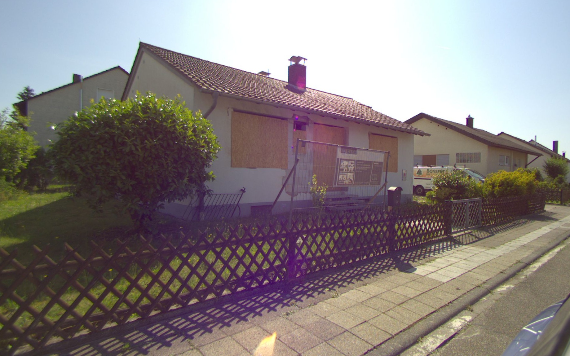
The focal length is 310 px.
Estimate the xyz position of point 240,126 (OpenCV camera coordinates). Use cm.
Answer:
(-131, -147, 908)

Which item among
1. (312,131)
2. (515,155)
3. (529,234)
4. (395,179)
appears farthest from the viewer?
(515,155)

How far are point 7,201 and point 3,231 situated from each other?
6.62m

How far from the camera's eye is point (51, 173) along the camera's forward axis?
4909 mm

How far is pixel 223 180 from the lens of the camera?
876cm

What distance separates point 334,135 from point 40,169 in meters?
9.44

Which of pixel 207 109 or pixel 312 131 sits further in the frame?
pixel 312 131

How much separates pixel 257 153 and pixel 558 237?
813cm

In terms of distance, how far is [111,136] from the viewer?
200 inches

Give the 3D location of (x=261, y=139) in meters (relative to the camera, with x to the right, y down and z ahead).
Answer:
(-0.73, -1.14, 9.57)

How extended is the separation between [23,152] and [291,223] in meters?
6.14

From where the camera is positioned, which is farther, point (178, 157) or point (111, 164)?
point (178, 157)

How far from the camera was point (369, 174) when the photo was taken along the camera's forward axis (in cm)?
782

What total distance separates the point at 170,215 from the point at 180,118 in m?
4.51

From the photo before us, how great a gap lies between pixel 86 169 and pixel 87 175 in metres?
0.11

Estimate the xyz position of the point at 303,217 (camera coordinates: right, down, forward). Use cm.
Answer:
(52, 104, 845)

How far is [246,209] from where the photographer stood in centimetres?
925

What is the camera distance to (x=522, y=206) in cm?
1157

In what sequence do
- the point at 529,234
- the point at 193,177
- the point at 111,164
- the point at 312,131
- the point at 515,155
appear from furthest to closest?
the point at 515,155, the point at 312,131, the point at 529,234, the point at 193,177, the point at 111,164

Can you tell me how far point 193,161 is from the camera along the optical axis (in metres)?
5.65

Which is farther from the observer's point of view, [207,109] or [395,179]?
[395,179]

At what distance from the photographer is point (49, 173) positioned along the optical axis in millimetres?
4864

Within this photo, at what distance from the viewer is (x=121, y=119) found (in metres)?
5.22
